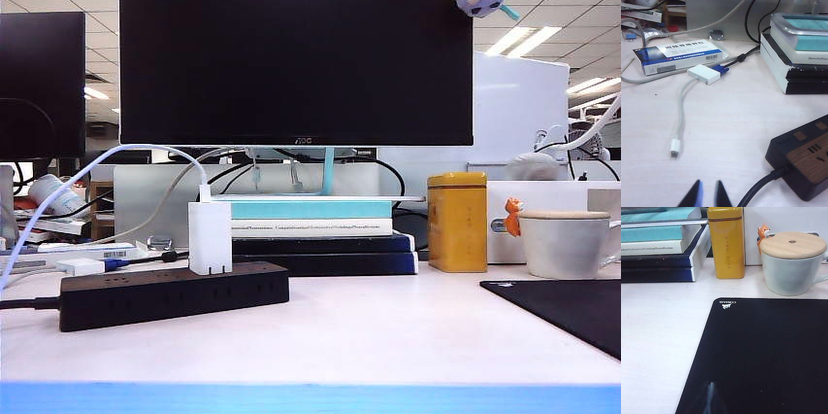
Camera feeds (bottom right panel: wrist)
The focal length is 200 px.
Note to self: check how much farther the spot at pixel (789, 243) is from the camera than the spot at pixel (789, 377).

3.8 inches, approximately.

Tell me the distance from the viewpoint to the wooden lid at pixel (793, 248).

About 11.8 inches.

What's the range from the camera to the spot at pixel (631, 322)?

13.6 inches or so.

The spot at pixel (716, 311) is how far from the camera?

12.9 inches or so.

At what distance from the camera does the spot at pixel (799, 255) appear?

Close to 11.2 inches.

From where the camera sits, does the spot at pixel (824, 325) lie nearer than the spot at pixel (822, 220)?

yes

